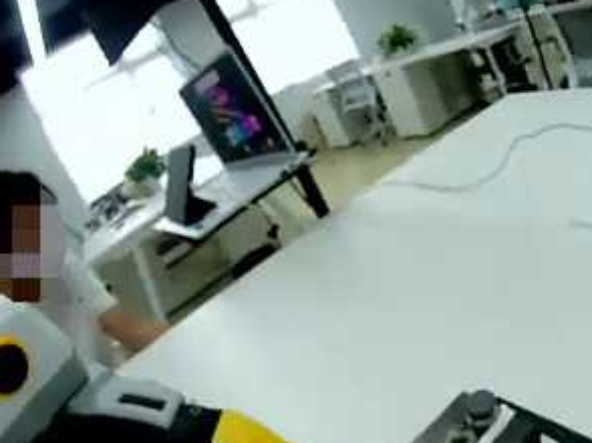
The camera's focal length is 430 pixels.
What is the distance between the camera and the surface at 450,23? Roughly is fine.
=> Around 538cm
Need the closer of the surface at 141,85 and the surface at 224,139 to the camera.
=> The surface at 224,139
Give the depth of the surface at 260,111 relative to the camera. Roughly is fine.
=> Around 79cm
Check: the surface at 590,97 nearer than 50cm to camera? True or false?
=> False
